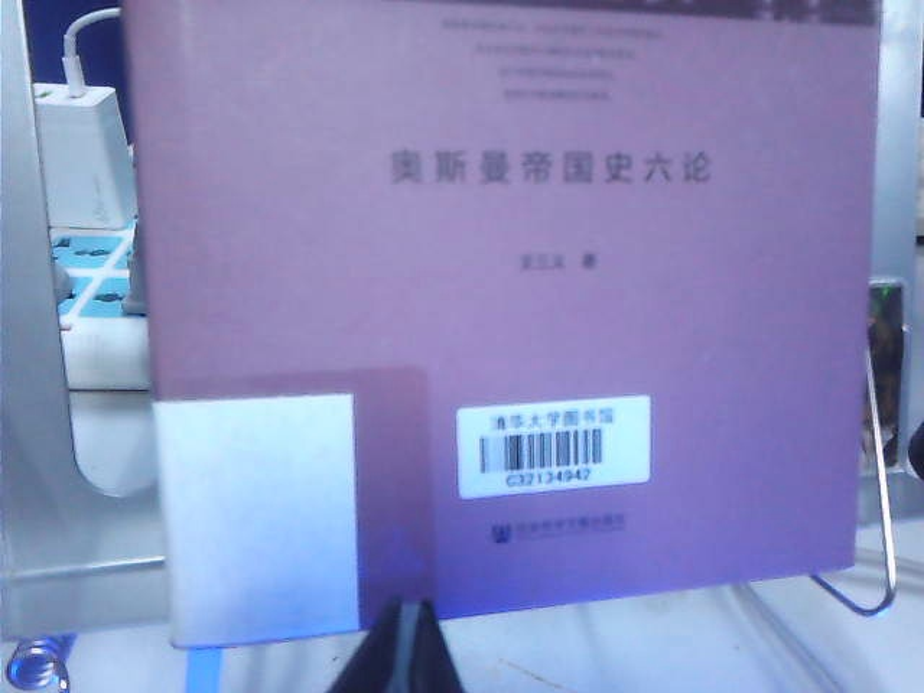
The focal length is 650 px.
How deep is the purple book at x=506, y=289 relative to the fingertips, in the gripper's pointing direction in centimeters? 5.2
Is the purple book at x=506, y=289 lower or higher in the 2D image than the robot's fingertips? higher
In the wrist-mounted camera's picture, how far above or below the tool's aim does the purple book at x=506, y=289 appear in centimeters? up by 2.8
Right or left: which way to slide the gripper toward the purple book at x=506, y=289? right
